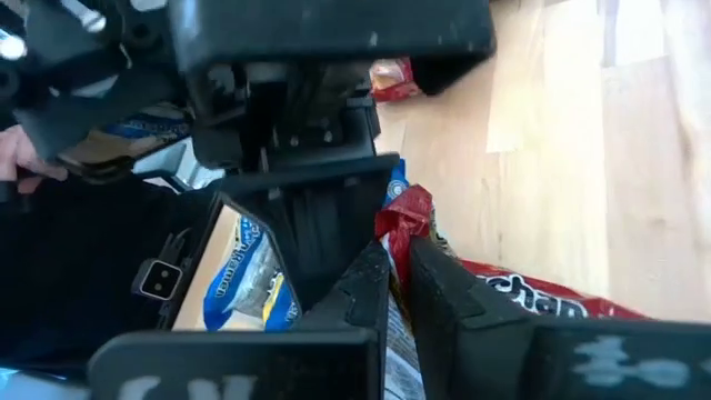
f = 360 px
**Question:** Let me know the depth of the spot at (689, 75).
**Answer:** 292 mm

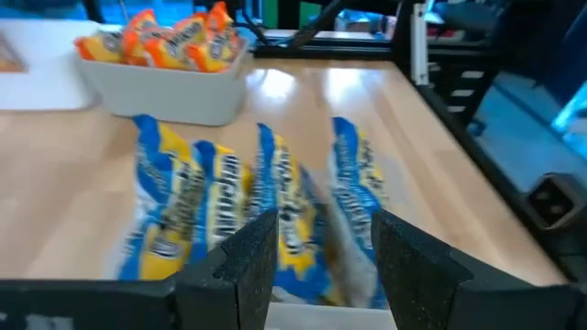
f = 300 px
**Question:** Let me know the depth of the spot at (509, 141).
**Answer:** 1898 mm

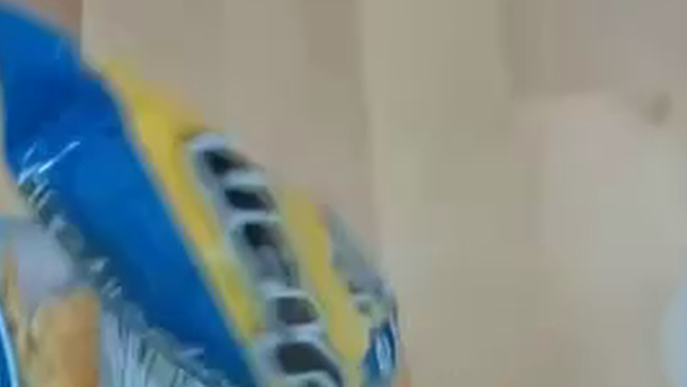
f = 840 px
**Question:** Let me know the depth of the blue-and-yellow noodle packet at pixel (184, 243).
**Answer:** 101 mm

